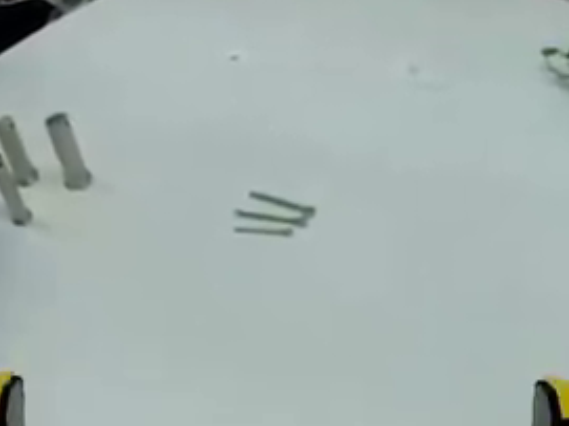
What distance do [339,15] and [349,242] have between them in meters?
0.484

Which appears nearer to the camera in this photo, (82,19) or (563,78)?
(563,78)

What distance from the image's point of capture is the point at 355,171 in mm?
354

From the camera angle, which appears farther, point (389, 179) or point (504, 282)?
point (389, 179)

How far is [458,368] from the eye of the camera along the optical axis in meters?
0.223

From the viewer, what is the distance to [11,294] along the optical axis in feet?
0.877

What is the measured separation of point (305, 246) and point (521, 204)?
175 millimetres

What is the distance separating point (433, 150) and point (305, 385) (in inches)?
9.39

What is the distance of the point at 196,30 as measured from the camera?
63.2 centimetres

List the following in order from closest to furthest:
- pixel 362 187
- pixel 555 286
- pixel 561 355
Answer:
1. pixel 561 355
2. pixel 555 286
3. pixel 362 187

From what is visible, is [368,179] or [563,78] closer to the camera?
[368,179]

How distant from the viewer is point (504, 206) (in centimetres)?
31.5

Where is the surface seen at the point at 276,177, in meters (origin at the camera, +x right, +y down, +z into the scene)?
(-0.006, -0.028, 0.353)

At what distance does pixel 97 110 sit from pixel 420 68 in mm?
379

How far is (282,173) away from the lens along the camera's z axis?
0.356 meters

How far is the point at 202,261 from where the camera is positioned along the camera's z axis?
29.0 centimetres

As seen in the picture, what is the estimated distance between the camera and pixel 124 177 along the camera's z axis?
14.22 inches

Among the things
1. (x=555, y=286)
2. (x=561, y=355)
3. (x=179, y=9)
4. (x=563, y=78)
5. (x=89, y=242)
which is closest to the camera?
(x=561, y=355)

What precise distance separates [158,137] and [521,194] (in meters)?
0.325

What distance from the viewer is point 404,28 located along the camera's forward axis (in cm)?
60.4

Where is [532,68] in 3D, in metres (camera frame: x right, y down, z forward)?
(0.332, -0.186, 0.506)

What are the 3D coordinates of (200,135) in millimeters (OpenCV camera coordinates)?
(-77, -72, 403)

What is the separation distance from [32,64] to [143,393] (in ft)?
1.948
